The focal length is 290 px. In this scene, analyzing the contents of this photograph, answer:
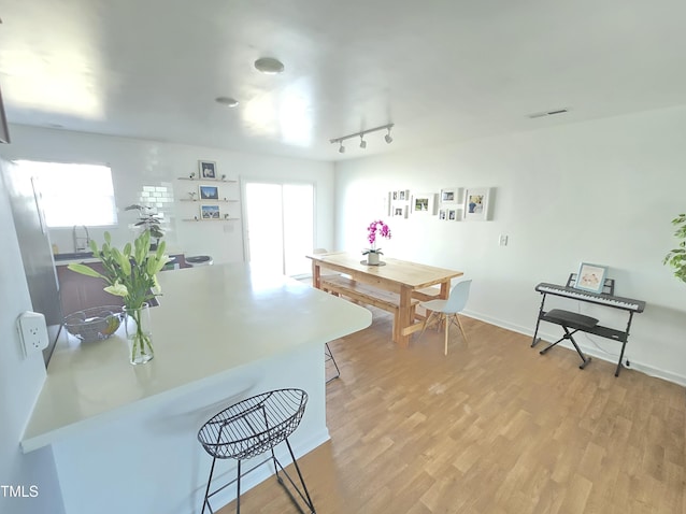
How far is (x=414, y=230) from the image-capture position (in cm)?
452

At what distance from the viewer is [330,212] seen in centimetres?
606

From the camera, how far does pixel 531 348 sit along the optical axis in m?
3.14

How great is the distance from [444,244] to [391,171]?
1.49 metres

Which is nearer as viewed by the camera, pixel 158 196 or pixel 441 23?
pixel 441 23

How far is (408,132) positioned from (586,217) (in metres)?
2.01

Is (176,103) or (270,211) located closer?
(176,103)

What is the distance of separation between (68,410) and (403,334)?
9.09 feet

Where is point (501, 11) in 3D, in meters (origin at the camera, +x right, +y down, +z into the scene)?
(0.67, -1.04, 1.24)

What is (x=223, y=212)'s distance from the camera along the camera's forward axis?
4711mm

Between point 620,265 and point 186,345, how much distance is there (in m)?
3.64

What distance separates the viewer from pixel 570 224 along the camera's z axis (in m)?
3.01

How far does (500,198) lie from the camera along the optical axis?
3510mm

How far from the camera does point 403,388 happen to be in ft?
8.06

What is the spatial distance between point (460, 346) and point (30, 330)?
330 cm

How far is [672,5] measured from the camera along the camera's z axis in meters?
1.19

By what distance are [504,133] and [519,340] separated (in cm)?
237

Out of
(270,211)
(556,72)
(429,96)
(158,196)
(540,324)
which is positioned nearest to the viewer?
(556,72)

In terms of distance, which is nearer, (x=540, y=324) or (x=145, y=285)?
(x=145, y=285)

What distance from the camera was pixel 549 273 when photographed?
3.20 meters

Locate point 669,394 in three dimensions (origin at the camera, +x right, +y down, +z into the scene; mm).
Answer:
(2699, 1133, 2414)

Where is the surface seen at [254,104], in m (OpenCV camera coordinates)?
(-0.74, -1.26, 2.42)

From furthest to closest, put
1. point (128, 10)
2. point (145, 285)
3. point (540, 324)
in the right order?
point (540, 324), point (128, 10), point (145, 285)
